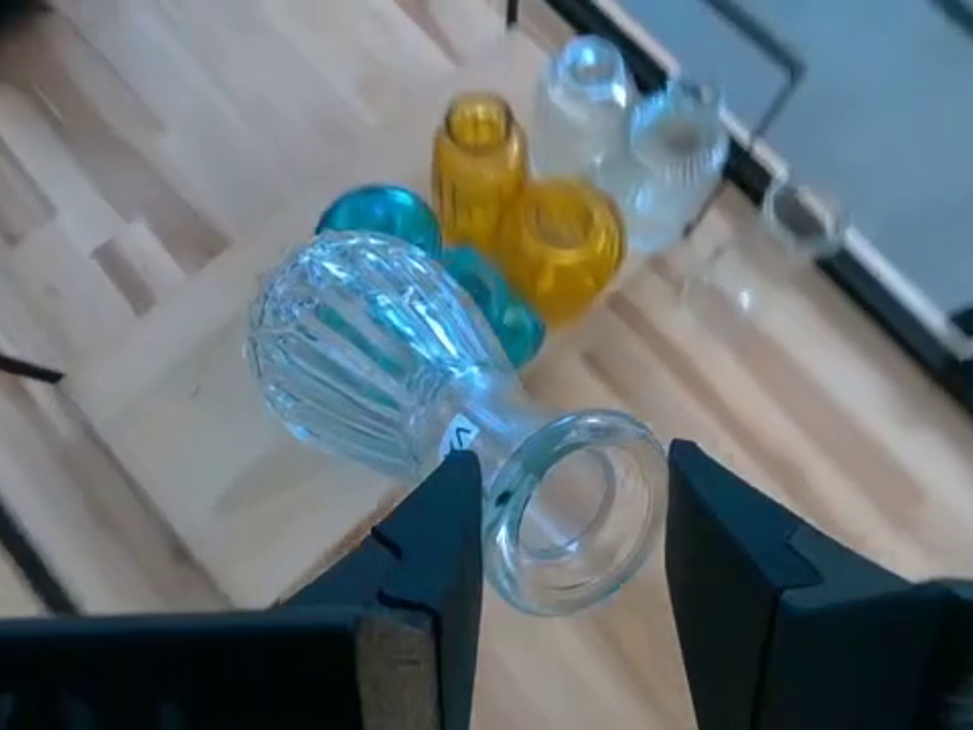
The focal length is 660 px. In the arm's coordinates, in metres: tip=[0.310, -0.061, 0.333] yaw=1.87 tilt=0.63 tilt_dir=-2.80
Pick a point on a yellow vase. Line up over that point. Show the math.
Yellow vase: at (560, 242)
Going straight down, the gripper lands at: (568, 477)
Error right in the image ≈ 0.011 m
Error up in the image ≈ 0.141 m
Image right, in the arm's axes = (cos(yaw), sin(yaw)) = (cos(1.87), sin(1.87)) = (-0.295, 0.956)
Image up, in the arm's axes = (-sin(yaw), cos(yaw)) = (-0.956, -0.295)
Move = error right · image right + error up · image up = 0.011 · (-0.295, 0.956) + 0.141 · (-0.956, -0.295) = (-0.138, -0.031) m
Target = tip + move = (0.310, -0.061) + (-0.138, -0.031) = (0.172, -0.092) m
Length of the move = √((-0.138)² + (-0.031)²) = 0.141 m
Already lined up (within 0.02 m)? 0.141 ≥ 0.02, so no
